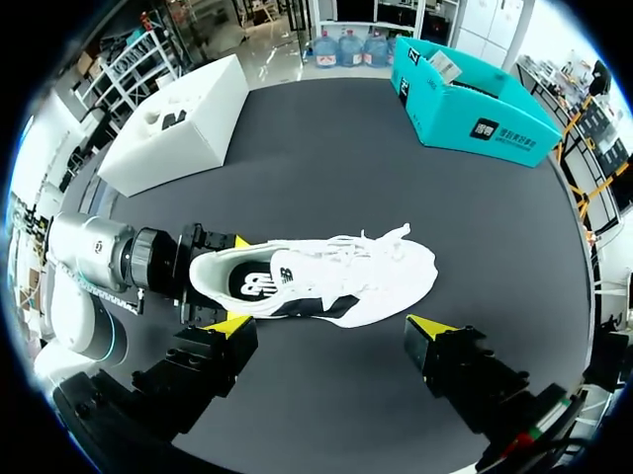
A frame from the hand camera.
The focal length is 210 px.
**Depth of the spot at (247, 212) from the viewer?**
Looks like 32.7cm.

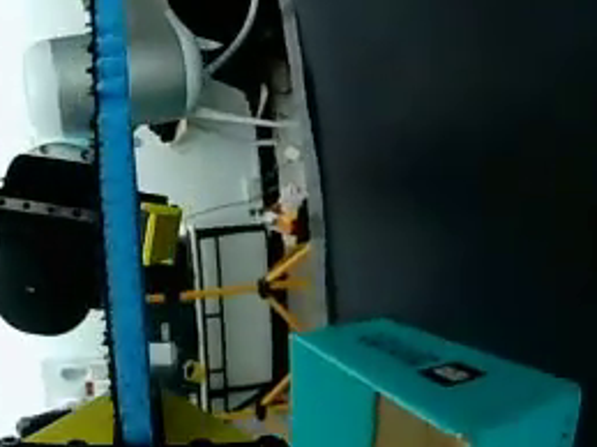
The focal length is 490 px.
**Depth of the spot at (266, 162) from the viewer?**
Looks like 341.8cm.

